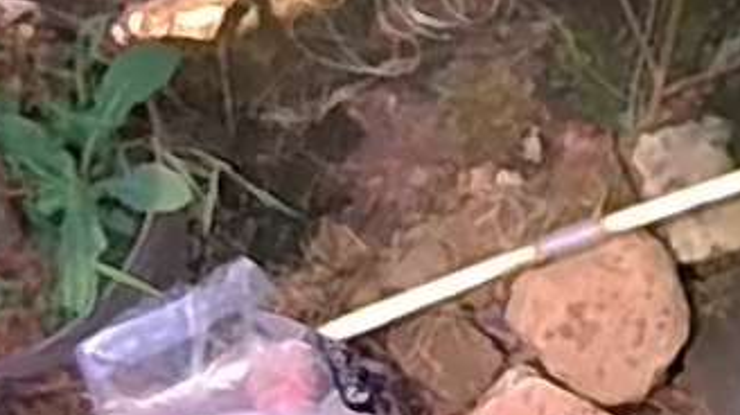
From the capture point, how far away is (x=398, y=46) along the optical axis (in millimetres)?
1689

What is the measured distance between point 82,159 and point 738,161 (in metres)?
0.70

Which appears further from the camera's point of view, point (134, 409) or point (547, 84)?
point (547, 84)

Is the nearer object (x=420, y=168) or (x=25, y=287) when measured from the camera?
(x=25, y=287)

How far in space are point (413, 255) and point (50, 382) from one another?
17.16 inches

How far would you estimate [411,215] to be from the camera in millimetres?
1619

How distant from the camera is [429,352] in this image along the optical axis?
1521 mm

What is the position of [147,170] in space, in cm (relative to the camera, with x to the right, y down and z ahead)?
(-21.7, -3.7, 139.9)

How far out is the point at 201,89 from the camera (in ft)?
5.56

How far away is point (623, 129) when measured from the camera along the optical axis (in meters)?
1.57

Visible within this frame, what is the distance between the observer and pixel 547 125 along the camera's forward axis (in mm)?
1612

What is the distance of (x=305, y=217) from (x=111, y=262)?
32.2cm

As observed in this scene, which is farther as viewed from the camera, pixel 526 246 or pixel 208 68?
pixel 208 68

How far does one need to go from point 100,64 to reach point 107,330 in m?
0.27

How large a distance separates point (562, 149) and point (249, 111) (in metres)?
0.38

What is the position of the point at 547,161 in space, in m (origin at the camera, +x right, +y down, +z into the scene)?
(0.207, -0.054, 1.595)

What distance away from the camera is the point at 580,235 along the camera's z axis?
56.84 inches

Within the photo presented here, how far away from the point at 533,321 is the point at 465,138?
0.29 meters

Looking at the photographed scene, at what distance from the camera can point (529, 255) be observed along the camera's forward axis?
1473mm

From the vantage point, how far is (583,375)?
142.0 centimetres

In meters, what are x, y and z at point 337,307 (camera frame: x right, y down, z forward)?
(-0.036, 0.115, 1.595)
